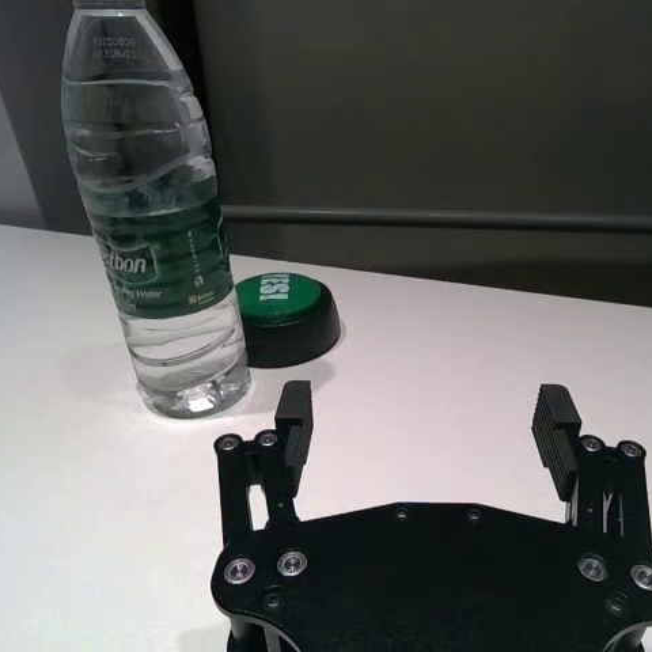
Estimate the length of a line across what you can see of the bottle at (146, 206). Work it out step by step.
Physical size ≈ 6.0 cm
Endpoints: (89, 218), (216, 192)
Size in the image = √((216 − 89)² + (218 − 192)²) = 130 px
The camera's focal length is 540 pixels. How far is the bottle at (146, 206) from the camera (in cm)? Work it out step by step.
Depth = focal length × physical size ÷ size in the image = 540 × 6.0 ÷ 130 = 24.9 cm
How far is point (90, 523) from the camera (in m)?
0.24
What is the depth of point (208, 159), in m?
0.27
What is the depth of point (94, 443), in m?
0.29
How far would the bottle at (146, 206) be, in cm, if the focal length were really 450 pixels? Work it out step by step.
Depth = focal length × physical size ÷ size in the image = 450 × 6.0 ÷ 130 = 20.8 cm
